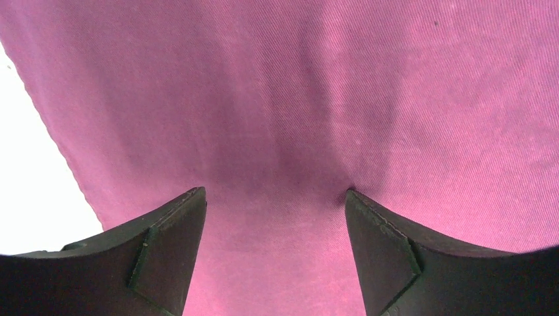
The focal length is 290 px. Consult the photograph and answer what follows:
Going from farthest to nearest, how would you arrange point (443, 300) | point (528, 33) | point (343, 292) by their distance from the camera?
point (343, 292)
point (528, 33)
point (443, 300)

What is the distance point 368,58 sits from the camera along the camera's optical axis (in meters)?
0.117

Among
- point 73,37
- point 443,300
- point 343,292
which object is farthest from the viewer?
point 343,292

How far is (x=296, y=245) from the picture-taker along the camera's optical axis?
17.2 cm

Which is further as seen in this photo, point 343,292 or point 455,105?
point 343,292

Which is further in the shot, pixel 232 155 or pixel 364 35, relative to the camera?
pixel 232 155

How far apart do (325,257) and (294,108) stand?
0.096m

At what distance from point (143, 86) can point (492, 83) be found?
0.505 ft

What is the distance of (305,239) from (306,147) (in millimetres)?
61

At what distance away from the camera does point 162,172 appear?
6.23 inches

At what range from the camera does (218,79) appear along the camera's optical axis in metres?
0.129

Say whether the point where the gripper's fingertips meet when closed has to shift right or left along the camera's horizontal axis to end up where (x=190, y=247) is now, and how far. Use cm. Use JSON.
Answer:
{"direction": "left", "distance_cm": 3.6}

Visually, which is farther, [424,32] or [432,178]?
[432,178]

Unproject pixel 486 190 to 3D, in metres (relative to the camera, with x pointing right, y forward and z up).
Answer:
(0.102, 0.139, -0.015)

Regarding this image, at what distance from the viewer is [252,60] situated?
0.405 feet

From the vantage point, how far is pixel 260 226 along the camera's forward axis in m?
0.169

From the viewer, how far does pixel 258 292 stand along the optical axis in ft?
0.651

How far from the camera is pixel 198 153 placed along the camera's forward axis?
0.149m

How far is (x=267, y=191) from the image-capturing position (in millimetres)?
155

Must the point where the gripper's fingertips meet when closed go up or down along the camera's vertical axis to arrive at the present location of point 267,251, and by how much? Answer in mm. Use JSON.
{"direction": "down", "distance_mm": 39}

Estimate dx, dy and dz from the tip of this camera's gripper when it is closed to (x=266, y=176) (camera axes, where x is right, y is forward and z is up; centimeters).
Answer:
(-0.4, 0.1, 0.9)

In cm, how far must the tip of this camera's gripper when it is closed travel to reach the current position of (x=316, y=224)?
3.3

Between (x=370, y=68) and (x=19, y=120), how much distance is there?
188 millimetres

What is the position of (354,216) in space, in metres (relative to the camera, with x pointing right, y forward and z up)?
(0.034, 0.130, -0.026)

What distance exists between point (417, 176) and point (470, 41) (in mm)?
63

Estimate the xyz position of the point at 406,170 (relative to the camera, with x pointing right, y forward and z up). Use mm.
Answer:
(62, 139, -5)

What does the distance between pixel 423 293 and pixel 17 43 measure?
0.193 meters
